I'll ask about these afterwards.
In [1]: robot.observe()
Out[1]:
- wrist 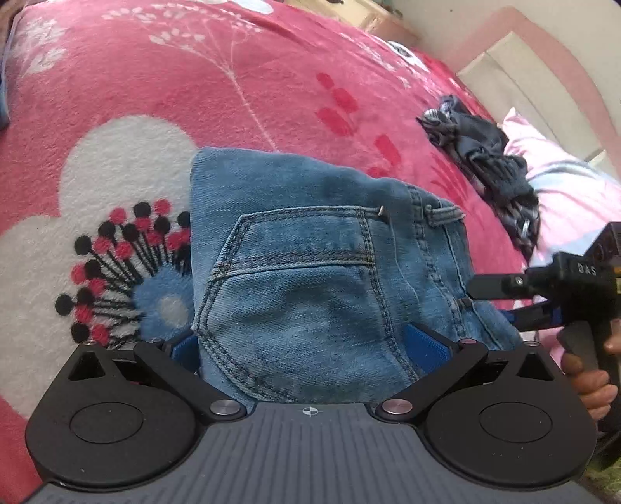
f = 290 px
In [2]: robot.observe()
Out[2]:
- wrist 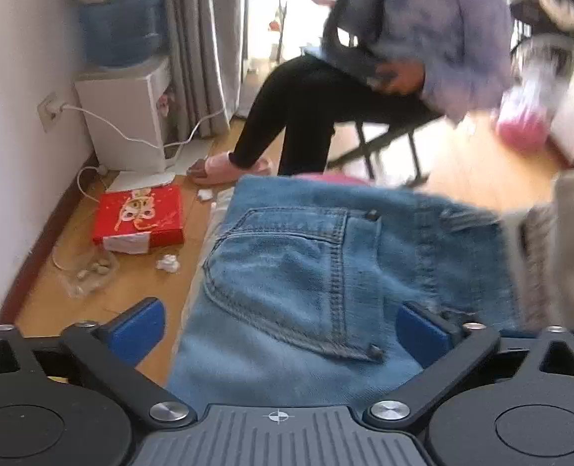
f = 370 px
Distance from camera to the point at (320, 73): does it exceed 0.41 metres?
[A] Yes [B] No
A
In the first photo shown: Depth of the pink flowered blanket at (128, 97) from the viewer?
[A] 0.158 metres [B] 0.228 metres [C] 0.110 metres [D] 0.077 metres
A
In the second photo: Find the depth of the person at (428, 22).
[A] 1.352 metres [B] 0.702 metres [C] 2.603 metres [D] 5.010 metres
B
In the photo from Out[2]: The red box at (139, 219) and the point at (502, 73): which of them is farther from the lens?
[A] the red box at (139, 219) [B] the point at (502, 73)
A
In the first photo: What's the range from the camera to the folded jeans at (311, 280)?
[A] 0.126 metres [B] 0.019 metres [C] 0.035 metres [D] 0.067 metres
A
